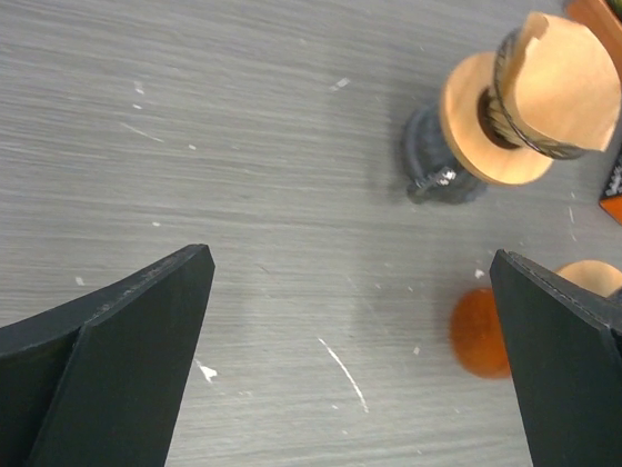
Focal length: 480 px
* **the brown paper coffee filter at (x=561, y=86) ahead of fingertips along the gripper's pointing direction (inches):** 8.0
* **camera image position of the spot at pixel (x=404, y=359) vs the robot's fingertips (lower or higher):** lower
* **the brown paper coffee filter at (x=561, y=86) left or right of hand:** right
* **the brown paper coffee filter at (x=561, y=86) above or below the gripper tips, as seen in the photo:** above
